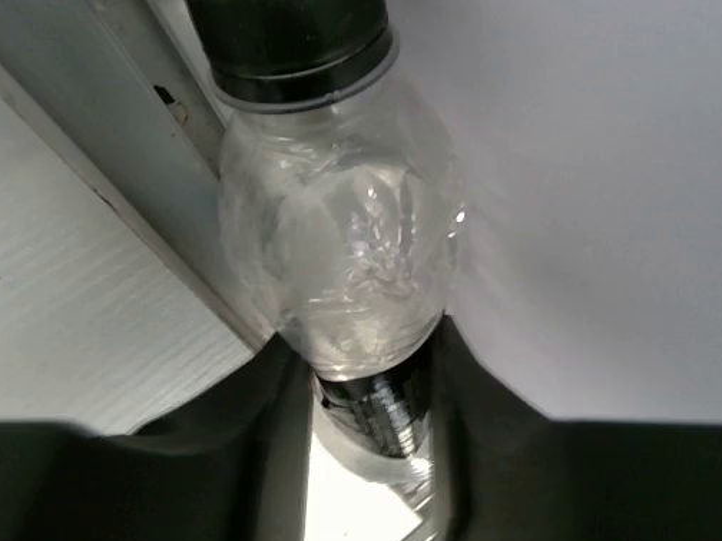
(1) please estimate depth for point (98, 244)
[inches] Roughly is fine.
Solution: 4 inches
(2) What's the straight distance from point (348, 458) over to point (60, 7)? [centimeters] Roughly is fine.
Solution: 11 centimeters
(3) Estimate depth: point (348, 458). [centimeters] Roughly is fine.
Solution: 14 centimeters
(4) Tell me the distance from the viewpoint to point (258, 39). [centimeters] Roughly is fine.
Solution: 7 centimeters
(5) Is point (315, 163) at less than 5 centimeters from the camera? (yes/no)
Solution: No
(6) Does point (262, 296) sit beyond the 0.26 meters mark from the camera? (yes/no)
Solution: No
